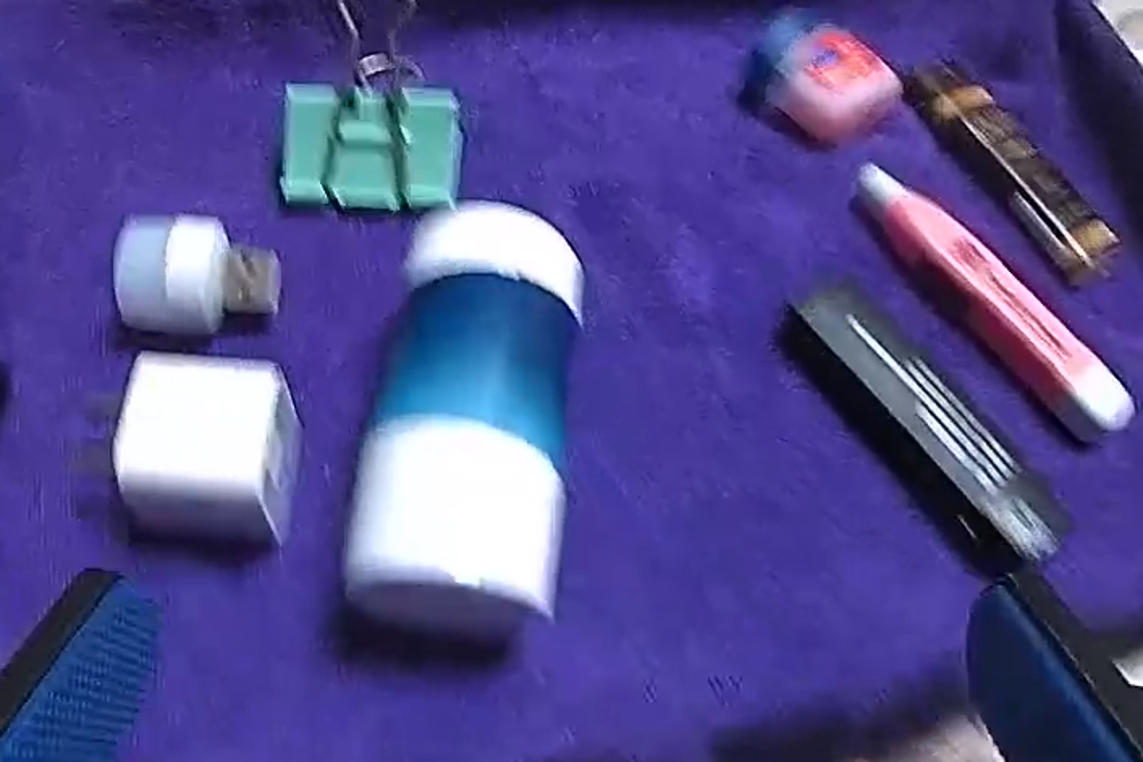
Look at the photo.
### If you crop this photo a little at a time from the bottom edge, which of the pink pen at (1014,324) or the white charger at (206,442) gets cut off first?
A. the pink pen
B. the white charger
B

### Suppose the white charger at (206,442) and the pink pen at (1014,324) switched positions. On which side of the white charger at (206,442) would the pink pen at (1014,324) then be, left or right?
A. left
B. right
A

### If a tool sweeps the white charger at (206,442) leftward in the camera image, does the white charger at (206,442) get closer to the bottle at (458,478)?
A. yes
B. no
B

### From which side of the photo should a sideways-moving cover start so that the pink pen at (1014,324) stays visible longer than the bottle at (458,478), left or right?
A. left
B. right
A

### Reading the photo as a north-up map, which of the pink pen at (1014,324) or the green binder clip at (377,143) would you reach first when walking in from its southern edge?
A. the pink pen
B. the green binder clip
A

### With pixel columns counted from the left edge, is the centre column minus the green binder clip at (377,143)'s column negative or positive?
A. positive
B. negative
A

